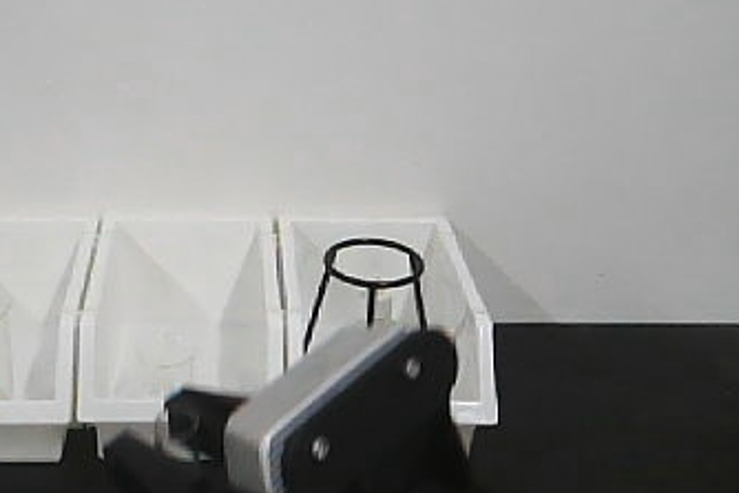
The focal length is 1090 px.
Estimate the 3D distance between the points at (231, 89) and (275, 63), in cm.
4.5
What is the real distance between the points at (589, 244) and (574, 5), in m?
0.225
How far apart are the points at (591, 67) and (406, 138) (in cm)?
16.9
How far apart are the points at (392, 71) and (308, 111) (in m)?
0.080
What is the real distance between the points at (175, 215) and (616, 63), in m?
0.407
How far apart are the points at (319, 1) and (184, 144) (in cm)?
17.2
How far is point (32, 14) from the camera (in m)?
0.916
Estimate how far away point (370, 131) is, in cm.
95.8
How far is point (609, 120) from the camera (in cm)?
96.0
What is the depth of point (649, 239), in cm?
100.9
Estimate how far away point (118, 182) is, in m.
0.983
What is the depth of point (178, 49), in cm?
93.3
